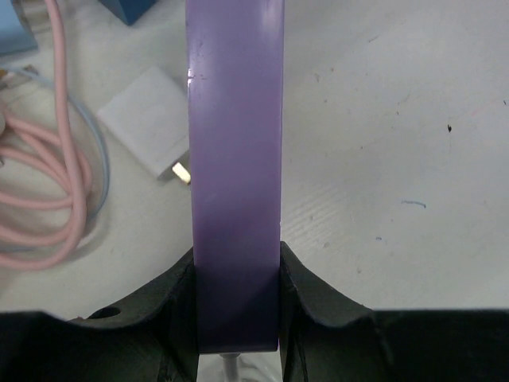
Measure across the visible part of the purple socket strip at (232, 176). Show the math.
Real size ≈ 2.9 cm
Opposite edges: (192, 176), (280, 176)
Size in pixels = 280 − 192 = 88 px
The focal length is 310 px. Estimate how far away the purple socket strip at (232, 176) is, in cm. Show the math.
Depth = focal length × real size ÷ size in pixels = 310 × 2.9 ÷ 88 = 10.2 cm
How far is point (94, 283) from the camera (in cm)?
21.4
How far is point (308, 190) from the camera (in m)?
0.246
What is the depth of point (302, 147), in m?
0.246
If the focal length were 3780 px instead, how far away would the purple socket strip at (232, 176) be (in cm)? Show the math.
Depth = focal length × real size ÷ size in pixels = 3780 × 2.9 ÷ 88 = 124.6 cm
